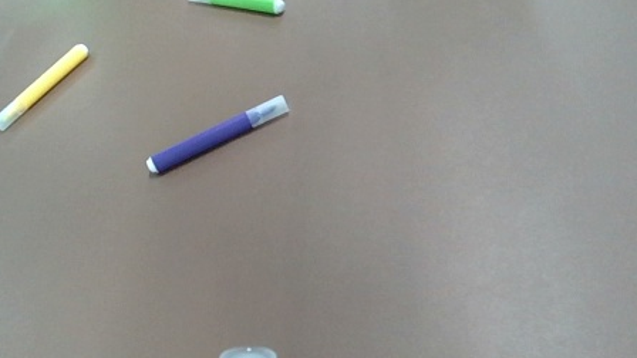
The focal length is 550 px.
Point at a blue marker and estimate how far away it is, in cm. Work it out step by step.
Position in the image: (268, 111)
Edges: (148, 169), (285, 102)
Apparent size = √((285 − 148)² + (169 − 102)²) = 153 px
Actual size ≈ 13.2 cm
Depth = focal length × actual size / apparent size = 550 × 13.2 / 153 = 47.5 cm
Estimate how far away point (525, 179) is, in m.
0.379
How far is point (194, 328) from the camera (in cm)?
38.4
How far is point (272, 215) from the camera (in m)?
0.422
